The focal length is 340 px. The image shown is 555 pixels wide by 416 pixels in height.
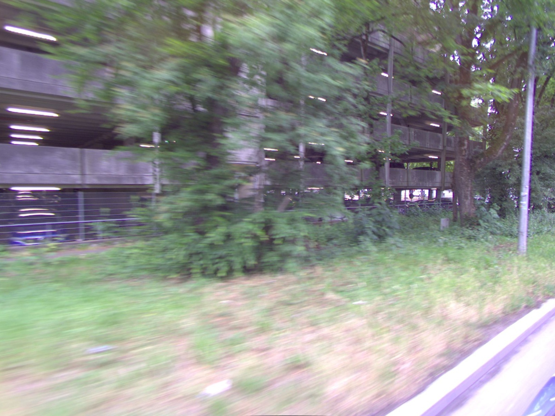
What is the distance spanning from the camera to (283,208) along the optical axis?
20.8 feet

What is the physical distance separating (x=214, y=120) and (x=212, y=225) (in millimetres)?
1807

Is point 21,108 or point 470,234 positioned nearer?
point 470,234

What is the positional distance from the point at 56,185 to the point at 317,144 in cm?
1061

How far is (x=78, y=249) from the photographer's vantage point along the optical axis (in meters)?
11.7

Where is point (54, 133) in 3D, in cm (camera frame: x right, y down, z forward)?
(-1353, -437, 2131)

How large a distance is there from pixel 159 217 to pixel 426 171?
23810 mm

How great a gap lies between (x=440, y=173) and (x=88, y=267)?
83.9 feet

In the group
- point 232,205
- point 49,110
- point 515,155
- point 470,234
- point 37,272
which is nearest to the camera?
point 232,205

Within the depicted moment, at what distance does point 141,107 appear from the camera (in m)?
4.79

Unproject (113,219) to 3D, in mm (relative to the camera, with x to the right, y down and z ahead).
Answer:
(-3072, 204, 6573)

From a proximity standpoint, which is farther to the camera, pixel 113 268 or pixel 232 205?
pixel 113 268

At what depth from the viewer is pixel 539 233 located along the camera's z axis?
1146cm

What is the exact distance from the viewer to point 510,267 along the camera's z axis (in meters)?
6.47

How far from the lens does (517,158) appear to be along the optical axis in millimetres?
13003

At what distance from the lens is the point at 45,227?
39.5 ft

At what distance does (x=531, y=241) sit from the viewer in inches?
365

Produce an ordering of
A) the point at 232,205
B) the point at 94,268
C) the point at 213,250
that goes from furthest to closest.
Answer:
the point at 94,268
the point at 232,205
the point at 213,250

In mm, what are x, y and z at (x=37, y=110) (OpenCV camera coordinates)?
(-9320, -3647, 13679)

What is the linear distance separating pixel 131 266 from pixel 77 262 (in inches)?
66.4

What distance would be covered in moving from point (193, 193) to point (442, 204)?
924 inches

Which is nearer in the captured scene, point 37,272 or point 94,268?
point 37,272

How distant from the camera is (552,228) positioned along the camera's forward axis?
12.4 meters
